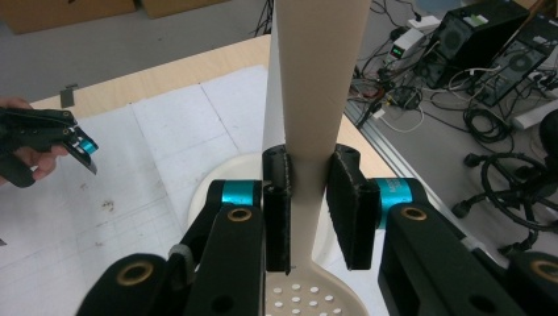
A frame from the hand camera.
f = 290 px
How far is the spot at pixel 205,173 to the spot at pixel 238,156?
a) 57 millimetres
b) 31 millimetres
c) 17 millimetres
d) 104 millimetres
a) 57 millimetres
How far is the spot at pixel 34,244 to the spot at pixel 66,149?
a) 167 millimetres
b) 314 millimetres
c) 589 millimetres
a) 167 millimetres
How far is the spot at pixel 511,194 to the spot at pixel 95,30?
a) 3439 millimetres
b) 5560 millimetres
c) 2127 millimetres
c) 2127 millimetres
In this picture, how far from the camera is the spot at pixel 66,149?
a) 465 millimetres
b) 195 millimetres
c) 718 millimetres
d) 301 millimetres
d) 301 millimetres
Which is further into the scene, the spot at pixel 205,173 or the spot at pixel 442,166?
a) the spot at pixel 205,173
b) the spot at pixel 442,166
b) the spot at pixel 442,166
i need the depth for the spot at pixel 238,156
a) 252 millimetres
b) 451 millimetres
b) 451 millimetres
In this picture, how far from the camera is the spot at pixel 95,30?
a) 1548 millimetres
b) 966 millimetres
a) 1548 millimetres
Say the depth of the spot at pixel 34,244.
a) 105 millimetres
b) 693 millimetres
c) 197 millimetres
d) 370 millimetres
d) 370 millimetres
